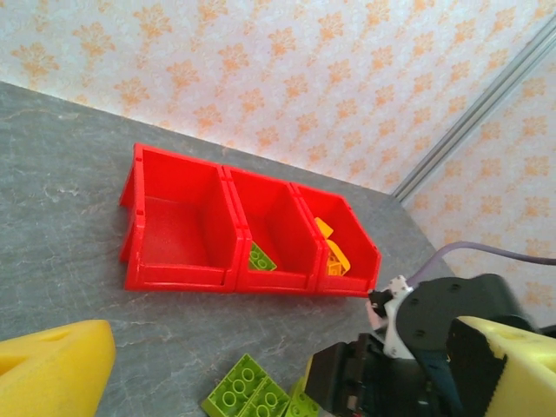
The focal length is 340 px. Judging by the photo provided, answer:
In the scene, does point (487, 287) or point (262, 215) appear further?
point (262, 215)

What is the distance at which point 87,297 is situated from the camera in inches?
13.23

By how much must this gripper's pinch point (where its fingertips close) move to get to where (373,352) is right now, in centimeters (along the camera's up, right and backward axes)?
(-8.4, 8.2, -18.9)

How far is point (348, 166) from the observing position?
89.4cm

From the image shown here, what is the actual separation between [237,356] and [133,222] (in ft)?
0.595

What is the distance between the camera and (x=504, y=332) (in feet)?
0.261

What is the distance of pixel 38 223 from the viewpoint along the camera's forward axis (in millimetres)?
366

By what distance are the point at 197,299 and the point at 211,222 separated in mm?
107

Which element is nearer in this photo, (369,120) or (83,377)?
(83,377)

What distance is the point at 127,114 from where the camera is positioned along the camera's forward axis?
1.997 feet

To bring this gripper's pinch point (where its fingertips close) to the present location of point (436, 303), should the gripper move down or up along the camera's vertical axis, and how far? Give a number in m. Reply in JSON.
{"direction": "down", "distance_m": 0.025}

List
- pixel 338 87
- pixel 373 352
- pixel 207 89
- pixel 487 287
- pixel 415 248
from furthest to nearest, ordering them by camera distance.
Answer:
pixel 415 248
pixel 338 87
pixel 207 89
pixel 373 352
pixel 487 287

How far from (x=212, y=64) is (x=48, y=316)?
0.477m

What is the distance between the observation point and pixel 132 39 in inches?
21.35

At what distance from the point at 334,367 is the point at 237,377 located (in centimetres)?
9.9

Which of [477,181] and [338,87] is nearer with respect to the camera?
[338,87]

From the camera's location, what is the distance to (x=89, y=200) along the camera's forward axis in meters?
0.425

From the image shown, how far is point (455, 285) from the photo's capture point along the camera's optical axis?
0.217m

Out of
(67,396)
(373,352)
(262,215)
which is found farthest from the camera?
(262,215)

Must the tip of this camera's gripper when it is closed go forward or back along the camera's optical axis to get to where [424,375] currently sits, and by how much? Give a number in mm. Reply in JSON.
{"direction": "forward", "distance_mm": 160}

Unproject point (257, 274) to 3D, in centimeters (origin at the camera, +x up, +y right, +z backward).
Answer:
(-7.9, -1.9, -41.1)

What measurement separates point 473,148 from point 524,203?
0.194m

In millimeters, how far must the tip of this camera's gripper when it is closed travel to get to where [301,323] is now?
380

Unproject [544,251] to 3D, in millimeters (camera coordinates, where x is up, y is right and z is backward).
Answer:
(-89, 571, -714)

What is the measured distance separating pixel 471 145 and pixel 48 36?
0.937 metres

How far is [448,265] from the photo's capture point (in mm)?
874

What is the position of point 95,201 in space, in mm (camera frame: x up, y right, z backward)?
(9, -225, -427)
